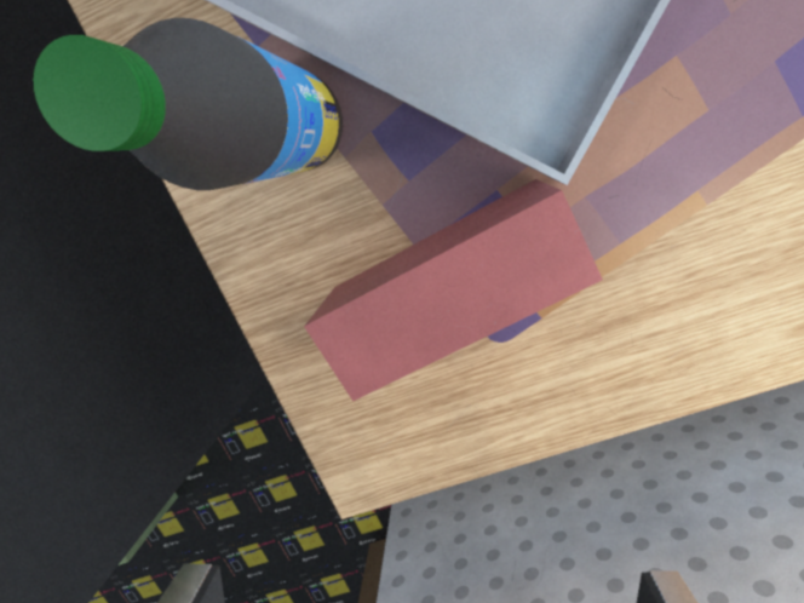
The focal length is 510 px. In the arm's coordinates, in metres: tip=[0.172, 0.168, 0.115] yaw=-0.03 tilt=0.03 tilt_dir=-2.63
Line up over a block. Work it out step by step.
Block: pixel (453, 288)
Going straight down, the gripper lands at: (441, 310)
Offset right in the picture ≈ 0.007 m
Offset up in the picture ≈ 0.012 m
Picture right, in the arm's axes = (cos(yaw), sin(yaw)) = (cos(-0.03), sin(-0.03)) = (1.000, -0.030)
Picture up, in the arm's axes = (-sin(yaw), cos(yaw)) = (0.030, 1.000)
Move = offset right * picture right + offset up * picture up = 0.007 * (1.000, -0.030) + 0.012 * (0.030, 1.000) = (0.007, 0.012) m
Goal = tip + move = (0.172, 0.168) + (0.007, 0.012) = (0.179, 0.180) m
Distance to move = sqrt(0.007^2 + 0.012^2) = 0.014 m
Lined up already (within 0.02 m)? 0.014 < 0.02, so yes
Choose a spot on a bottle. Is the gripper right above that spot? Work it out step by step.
Bottle: pixel (189, 104)
Going straight down, the gripper lands at: (441, 310)
Offset right in the picture ≈ -0.083 m
Offset up in the picture ≈ 0.101 m
Picture right, in the arm's axes = (cos(yaw), sin(yaw)) = (cos(-0.03), sin(-0.03)) = (1.000, -0.030)
Picture up, in the arm's axes = (-sin(yaw), cos(yaw)) = (0.030, 1.000)
Move = offset right * picture right + offset up * picture up = -0.083 * (1.000, -0.030) + 0.101 * (0.030, 1.000) = (-0.080, 0.103) m
Goal = tip + move = (0.172, 0.168) + (-0.080, 0.103) = (0.092, 0.271) m
Distance to move = sqrt((-0.080)^2 + 0.103^2) = 0.130 m
Lined up (within 0.02 m)? 0.130 >= 0.02, so no
